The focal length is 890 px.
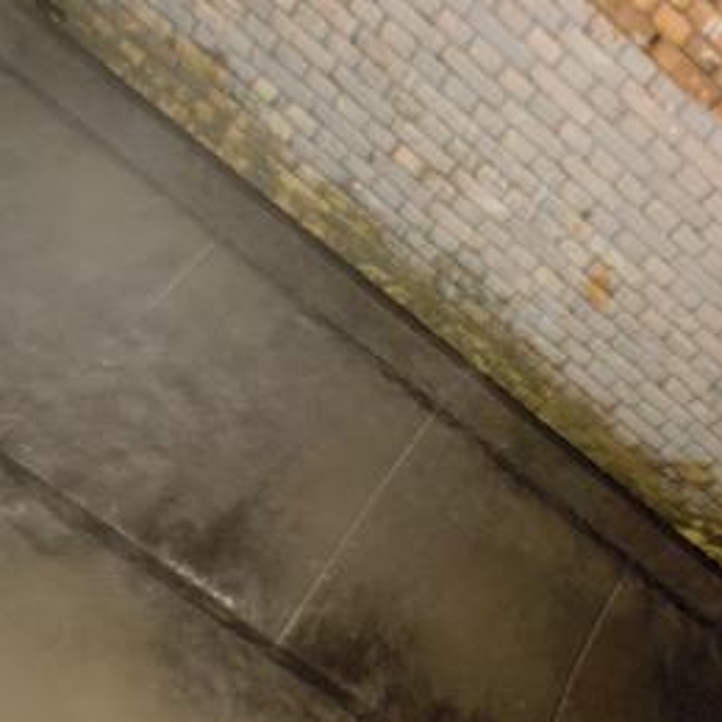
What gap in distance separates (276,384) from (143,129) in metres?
1.24

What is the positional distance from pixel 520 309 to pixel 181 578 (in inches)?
72.2

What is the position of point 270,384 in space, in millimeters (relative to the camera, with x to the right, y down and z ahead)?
(-369, 123, 4104)

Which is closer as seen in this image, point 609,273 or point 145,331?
point 609,273

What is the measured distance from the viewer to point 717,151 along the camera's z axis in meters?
3.33

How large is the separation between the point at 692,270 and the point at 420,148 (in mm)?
1255

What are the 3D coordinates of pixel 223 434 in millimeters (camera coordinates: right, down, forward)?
(-550, 330, 3924)

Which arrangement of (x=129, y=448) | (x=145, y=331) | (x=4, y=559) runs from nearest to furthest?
(x=4, y=559)
(x=129, y=448)
(x=145, y=331)

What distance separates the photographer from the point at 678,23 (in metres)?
3.19

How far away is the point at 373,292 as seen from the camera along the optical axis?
4.22 meters

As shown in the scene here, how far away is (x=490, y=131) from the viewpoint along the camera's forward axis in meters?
3.69

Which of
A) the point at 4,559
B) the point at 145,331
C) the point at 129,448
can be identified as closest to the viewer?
the point at 4,559

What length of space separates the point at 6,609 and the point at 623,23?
2.99 meters

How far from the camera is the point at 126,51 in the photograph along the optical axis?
13.8 feet

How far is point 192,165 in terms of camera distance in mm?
4217

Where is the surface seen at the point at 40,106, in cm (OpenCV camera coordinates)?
(-132, -106, 425)

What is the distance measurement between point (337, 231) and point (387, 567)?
1.54 m

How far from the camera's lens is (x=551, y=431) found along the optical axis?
13.9ft

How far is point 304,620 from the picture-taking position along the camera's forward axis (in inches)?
140

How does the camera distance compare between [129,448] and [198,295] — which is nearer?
[129,448]

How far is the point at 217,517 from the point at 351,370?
950mm

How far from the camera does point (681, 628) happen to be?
13.8ft
